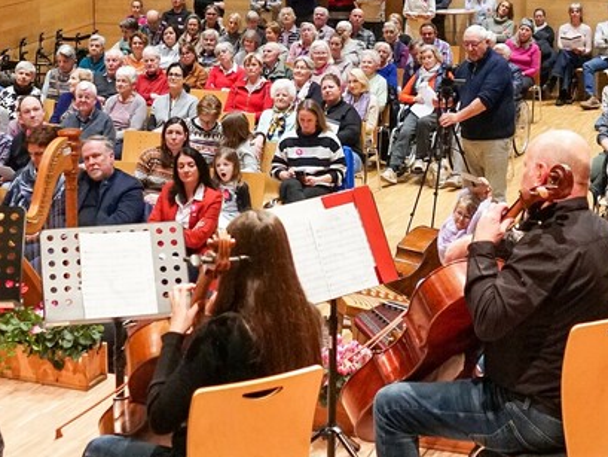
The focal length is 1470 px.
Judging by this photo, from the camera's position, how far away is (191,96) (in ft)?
35.1

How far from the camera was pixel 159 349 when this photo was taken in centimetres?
388

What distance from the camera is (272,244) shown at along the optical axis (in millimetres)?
3382

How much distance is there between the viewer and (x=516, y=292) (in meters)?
3.69

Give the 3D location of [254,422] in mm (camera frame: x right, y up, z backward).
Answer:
(-114, -449, -3427)

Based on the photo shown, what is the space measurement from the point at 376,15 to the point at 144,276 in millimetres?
12110

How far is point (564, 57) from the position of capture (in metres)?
14.5

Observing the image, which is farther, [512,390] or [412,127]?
[412,127]

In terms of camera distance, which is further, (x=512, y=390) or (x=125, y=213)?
(x=125, y=213)

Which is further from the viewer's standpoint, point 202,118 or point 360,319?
point 202,118

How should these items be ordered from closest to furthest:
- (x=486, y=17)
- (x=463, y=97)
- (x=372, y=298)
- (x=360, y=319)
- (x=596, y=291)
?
(x=596, y=291)
(x=360, y=319)
(x=372, y=298)
(x=463, y=97)
(x=486, y=17)

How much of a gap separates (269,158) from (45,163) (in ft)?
6.17

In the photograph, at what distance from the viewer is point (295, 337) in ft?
11.4

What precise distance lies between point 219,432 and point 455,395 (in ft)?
2.61

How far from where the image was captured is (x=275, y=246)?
3386 millimetres

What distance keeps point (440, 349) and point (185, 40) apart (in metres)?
9.47

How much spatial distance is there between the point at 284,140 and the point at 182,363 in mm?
5187

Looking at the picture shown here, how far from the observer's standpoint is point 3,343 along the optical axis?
601cm

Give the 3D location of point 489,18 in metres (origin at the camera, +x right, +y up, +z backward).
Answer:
(1.94, 2.19, -15.34)

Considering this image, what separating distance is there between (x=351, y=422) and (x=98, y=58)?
8.33 m

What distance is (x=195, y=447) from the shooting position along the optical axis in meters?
3.37

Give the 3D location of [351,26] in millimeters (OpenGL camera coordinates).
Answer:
(449, 1909, -13888)

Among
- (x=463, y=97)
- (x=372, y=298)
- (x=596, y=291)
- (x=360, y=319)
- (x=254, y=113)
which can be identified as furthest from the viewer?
(x=254, y=113)
